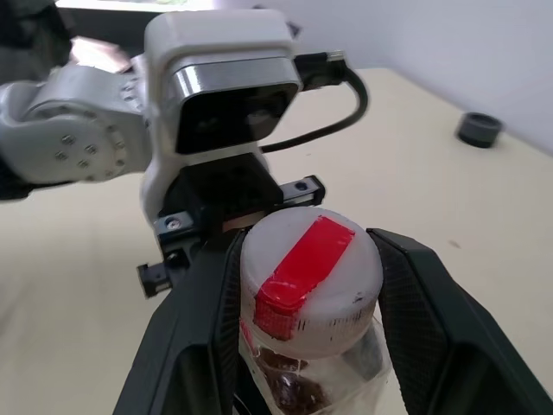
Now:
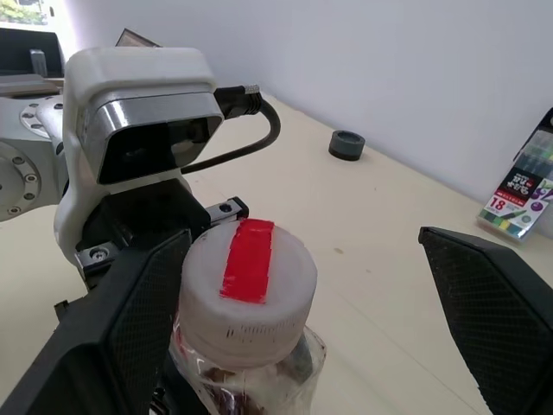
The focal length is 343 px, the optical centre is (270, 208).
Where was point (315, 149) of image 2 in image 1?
[440, 132]
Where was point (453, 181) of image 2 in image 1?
out of view
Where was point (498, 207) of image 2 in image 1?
out of view
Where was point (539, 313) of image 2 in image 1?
on the gripper
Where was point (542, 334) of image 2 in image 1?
on the gripper
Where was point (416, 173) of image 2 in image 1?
out of view
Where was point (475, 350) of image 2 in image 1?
on the gripper
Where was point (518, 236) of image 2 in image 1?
out of view
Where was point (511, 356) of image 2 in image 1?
on the gripper
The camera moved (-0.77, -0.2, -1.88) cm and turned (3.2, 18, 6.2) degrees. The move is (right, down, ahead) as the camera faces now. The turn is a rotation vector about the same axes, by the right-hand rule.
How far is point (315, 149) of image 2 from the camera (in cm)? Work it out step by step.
Same point in image 1: (440, 132)
Lens distortion: small
With the camera's turn undone = (440, 132) rotated by (-3.2, -18, -6.2) degrees = (313, 147)
Shift in x = 313 - 315 = -2 px, too small to triangulate
Depth by eye: about 67.7 cm
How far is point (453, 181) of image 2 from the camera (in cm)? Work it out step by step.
Same point in image 1: out of view, so can't triangulate
Depth by eye: about 64.8 cm
